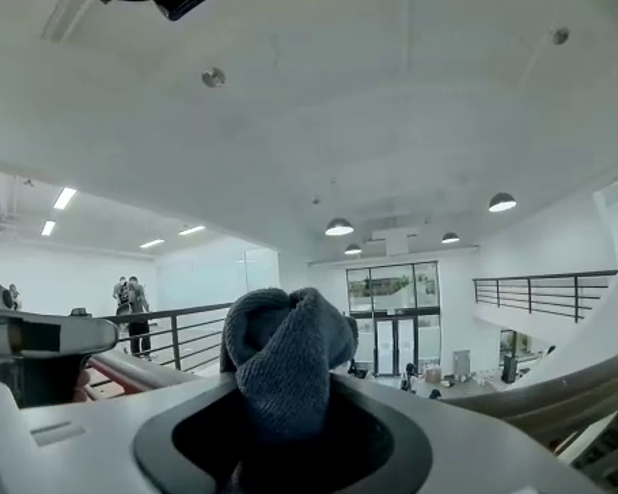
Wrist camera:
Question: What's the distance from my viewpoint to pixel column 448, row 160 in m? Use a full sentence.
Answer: The estimated depth of pixel column 448, row 160 from the camera is 3.59 meters.

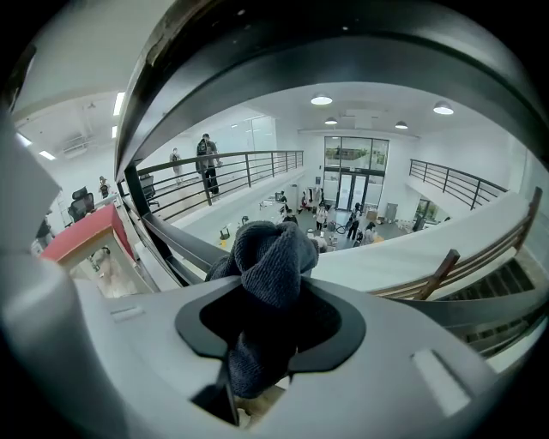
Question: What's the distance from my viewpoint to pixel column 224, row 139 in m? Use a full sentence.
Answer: The estimated depth of pixel column 224, row 139 from the camera is 4.89 meters.

